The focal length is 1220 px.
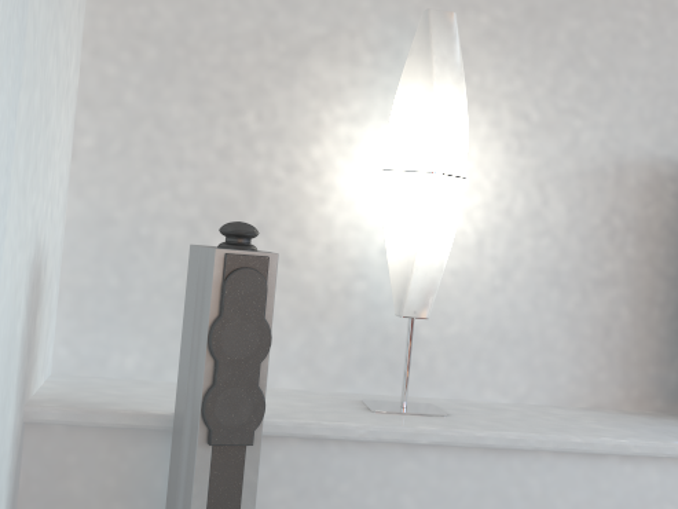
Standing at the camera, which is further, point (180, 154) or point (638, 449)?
point (180, 154)

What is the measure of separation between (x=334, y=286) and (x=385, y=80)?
2.32 feet

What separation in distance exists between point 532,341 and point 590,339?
208 millimetres

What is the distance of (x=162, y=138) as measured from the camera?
3.98 metres

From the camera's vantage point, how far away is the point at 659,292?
4.20 meters

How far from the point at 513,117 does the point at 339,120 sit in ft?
1.97

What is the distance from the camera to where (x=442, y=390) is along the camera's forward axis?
412 cm

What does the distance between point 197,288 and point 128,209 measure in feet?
3.00

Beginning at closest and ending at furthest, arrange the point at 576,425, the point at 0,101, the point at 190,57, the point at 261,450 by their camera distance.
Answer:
the point at 0,101 < the point at 261,450 < the point at 576,425 < the point at 190,57

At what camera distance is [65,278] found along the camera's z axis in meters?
3.95

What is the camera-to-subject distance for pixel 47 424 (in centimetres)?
334

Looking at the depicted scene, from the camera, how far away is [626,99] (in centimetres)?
417

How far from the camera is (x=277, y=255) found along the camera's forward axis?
3.13m

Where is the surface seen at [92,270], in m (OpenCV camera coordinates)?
(-0.78, 0.05, 3.96)

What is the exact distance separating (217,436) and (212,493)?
15 centimetres

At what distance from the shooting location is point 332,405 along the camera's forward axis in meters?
3.76

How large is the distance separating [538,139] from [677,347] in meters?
0.89

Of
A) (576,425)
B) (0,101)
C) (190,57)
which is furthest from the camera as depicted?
(190,57)

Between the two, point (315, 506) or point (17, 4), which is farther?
point (315, 506)

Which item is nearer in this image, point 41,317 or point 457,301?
point 41,317

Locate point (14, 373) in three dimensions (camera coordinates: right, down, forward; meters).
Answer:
(-0.78, 0.29, 3.03)

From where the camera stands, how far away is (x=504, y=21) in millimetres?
4105

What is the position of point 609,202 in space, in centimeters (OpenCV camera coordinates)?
(94, -18, 417)
